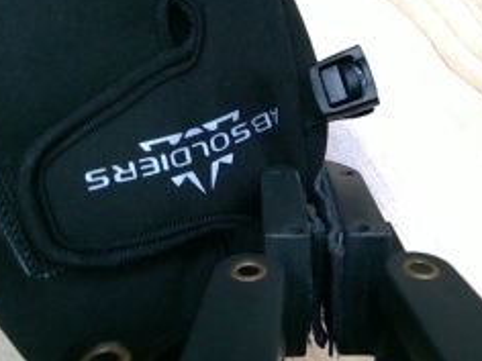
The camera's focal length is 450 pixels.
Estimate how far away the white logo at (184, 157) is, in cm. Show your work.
Actual size ≈ 1.5 cm
Endpoints: (177, 133), (194, 186)
Size in pixels = √((194 − 177)² + (186 − 133)²) = 56 px
Depth = focal length × actual size / size in pixels = 450 × 1.5 / 56 = 12.1 cm
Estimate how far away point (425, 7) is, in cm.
20.2
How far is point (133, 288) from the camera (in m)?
0.13
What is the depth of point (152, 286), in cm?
12.7
